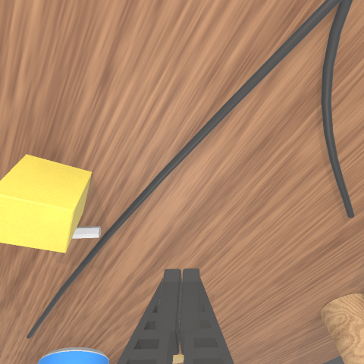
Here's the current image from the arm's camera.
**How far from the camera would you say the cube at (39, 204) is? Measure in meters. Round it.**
It's 0.10 m away.

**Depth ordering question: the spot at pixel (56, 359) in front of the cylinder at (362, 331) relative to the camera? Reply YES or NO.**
NO.

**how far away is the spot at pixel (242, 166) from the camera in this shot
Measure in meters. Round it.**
0.13 m or so.

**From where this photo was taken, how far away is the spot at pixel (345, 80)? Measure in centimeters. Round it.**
Looks like 11 cm.

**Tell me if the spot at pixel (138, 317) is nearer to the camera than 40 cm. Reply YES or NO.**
YES.

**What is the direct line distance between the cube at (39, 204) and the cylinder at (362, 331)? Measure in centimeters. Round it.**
I'd say 28 cm.

